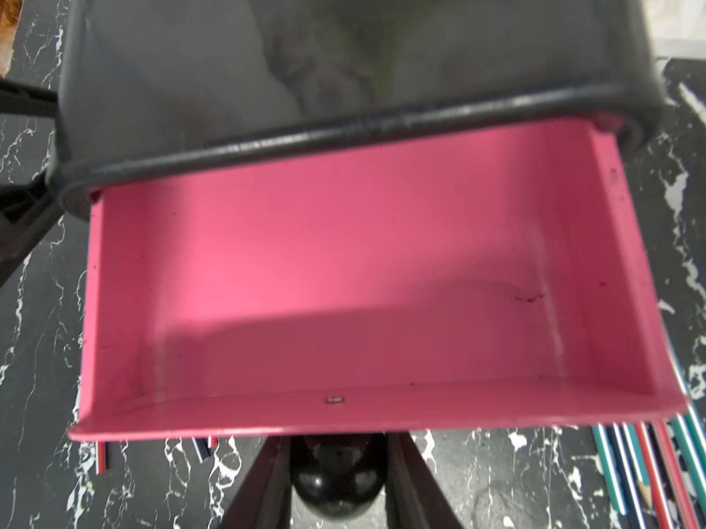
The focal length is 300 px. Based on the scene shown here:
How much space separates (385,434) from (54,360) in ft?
1.244

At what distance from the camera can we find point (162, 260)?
0.123 m

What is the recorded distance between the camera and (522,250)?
11.4 cm

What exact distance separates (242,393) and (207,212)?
0.072 metres

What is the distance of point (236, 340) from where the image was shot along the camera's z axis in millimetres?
119

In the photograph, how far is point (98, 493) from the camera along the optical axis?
0.847 feet

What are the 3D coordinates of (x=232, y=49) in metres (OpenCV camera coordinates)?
(-0.036, -0.059, 0.087)

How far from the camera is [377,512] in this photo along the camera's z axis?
223 millimetres

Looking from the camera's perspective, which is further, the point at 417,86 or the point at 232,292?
the point at 232,292

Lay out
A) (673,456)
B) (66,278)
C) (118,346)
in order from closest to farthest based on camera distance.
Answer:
(118,346)
(673,456)
(66,278)

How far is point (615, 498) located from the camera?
0.200 metres

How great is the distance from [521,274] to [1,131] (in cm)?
58.9

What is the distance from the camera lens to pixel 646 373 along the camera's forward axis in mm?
76

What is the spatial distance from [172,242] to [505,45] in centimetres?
13.1

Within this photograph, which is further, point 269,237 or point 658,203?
point 658,203

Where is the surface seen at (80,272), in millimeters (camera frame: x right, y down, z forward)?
(-291, 8, 305)

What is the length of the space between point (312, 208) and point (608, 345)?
4.15 inches

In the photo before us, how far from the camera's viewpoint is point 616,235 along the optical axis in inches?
3.19

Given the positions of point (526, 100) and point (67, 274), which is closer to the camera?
point (526, 100)

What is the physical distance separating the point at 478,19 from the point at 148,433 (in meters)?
0.134

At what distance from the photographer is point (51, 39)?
37.8 cm

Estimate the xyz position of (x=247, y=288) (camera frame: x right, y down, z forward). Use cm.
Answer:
(-4.3, 0.9, 12.0)

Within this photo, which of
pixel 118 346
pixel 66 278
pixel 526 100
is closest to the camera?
pixel 526 100
